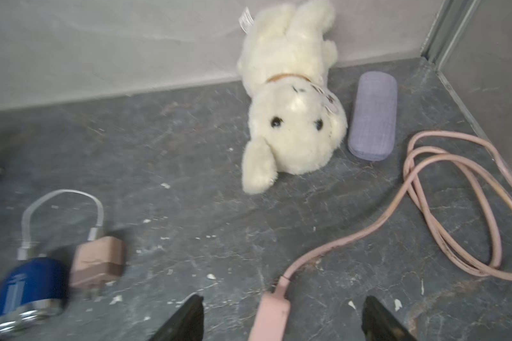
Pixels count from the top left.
**How far ahead along the tool axis is the lilac case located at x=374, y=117 from the TCP, in inches?**
10.0

**Tell me the horizontal and vertical moves to align the end effector with the pink power strip. In inches, please. Count right and down as positive.**
[-0.6, 4.3]

**For the fingers to point straight at the lilac case, how much horizontal and vertical travel is needed, in inches? Use signs: + is right and down.**
[4.9, -1.1]

**aligned with the white plush dog within 1.5 in? Write 1 for yes and 0 for no.**
0

**Does the end effector need a leftward or rightward shift to align with the pink adapter?**
left

**how far in front of the tool tip is the white plush dog, along the approach
In inches, please.**
7.8

**How far away along the pointing direction is the pink power strip from the gripper fingertips, in inches?**
2.2

